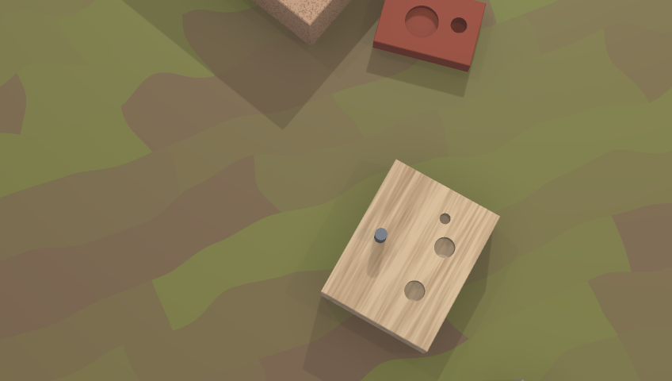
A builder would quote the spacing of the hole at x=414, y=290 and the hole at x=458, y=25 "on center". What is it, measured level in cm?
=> Approximately 19.7 cm.
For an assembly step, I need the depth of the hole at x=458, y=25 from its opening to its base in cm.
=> Approximately 1.1 cm.
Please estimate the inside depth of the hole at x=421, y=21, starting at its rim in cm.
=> Approximately 0.5 cm.
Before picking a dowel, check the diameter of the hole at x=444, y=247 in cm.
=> Approximately 1.4 cm.
